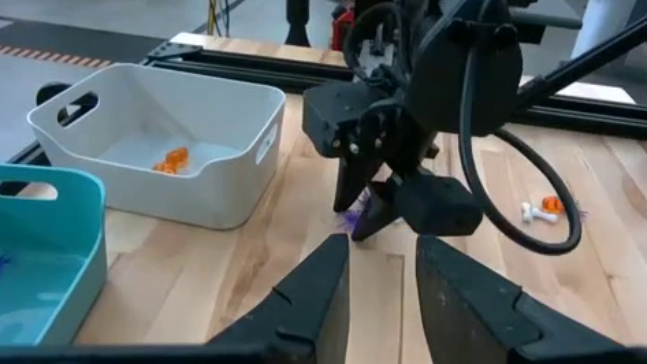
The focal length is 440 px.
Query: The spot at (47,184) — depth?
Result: 32.4 centimetres
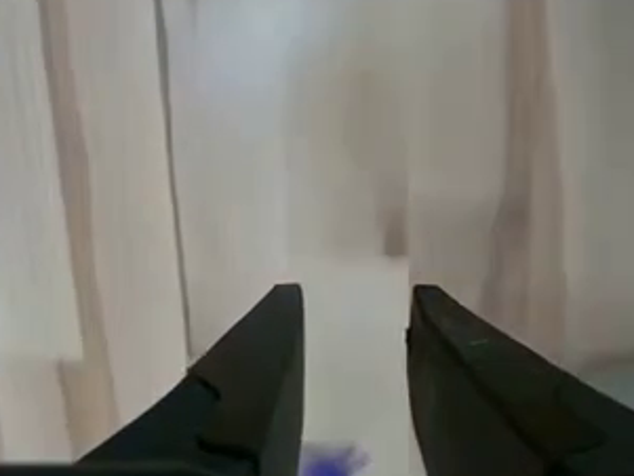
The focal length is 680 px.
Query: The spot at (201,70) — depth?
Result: 23.9 centimetres
